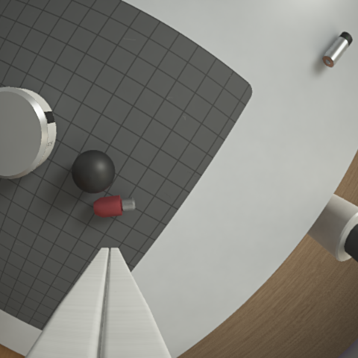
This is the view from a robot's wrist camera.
the surface at [130, 161] distance from lens: 23.0 cm
closer to camera (the surface at [344, 195] vs the ball at [93, 172]): the ball at [93, 172]
the plug at [112, 206] z-depth: 21.9 cm
camera-to-surface at [187, 199] distance: 25.5 cm
more distant of the can at [11, 132] / the battery at [337, 49]: the battery
